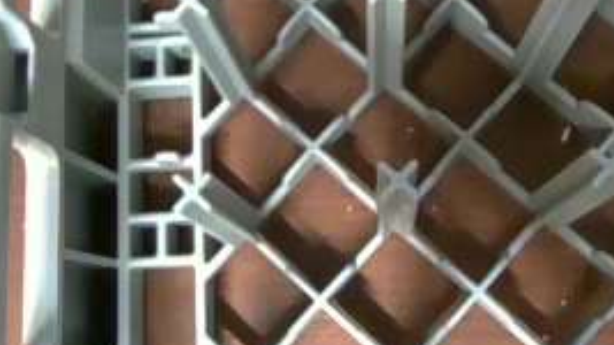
Query: distance from camera to the spot at pixel column 481, row 258? Give it in centimetres.
Result: 27.5cm
Query: Find the distance between the spot at pixel column 146, row 231 and the spot at pixel column 123, row 320. Give it in centimetres.
Result: 3.5cm
Query: Measure the spot at pixel column 481, row 258 to the spot at pixel column 116, row 42, straight line. Give it in centimetres.
Result: 16.1cm
Query: How far away from the viewer does the spot at pixel column 116, row 42 sit? Give it in centimetres.
Result: 28.9cm
